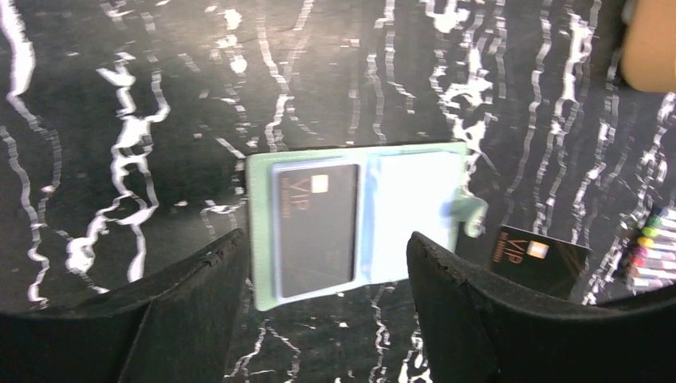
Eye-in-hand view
Q: Figure out the distance from the fingertips to the card holder located at <341, 201>. I need it in centimetres. Round it.
A: 8
Q: How far to go forward till I'm level with the dark credit card located at <317, 189>, in centimetres? Round it.
A: 6
Q: How big is the gap between the gripper tips and the dark VIP card located at <538, 261>, in centimetres? Round it.
A: 16
